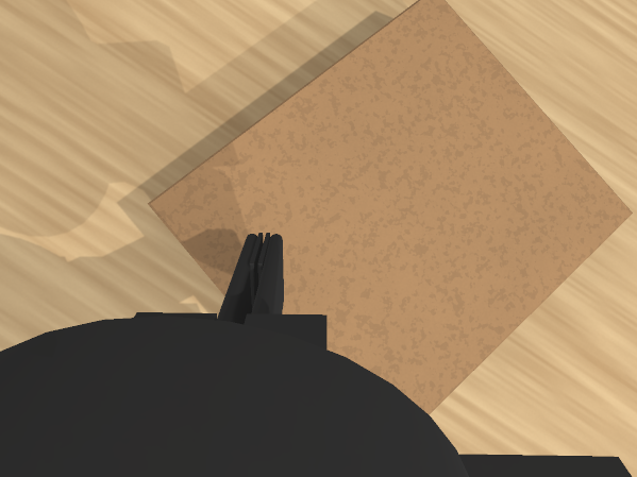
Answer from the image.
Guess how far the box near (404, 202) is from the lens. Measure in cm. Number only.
14.1
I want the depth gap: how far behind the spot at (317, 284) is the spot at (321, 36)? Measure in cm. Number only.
3.6
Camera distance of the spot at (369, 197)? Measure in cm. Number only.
14.0
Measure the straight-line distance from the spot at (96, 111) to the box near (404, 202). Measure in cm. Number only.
11.1
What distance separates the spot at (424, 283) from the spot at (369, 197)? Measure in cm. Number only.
3.1
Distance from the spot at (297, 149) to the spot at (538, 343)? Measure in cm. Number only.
11.1
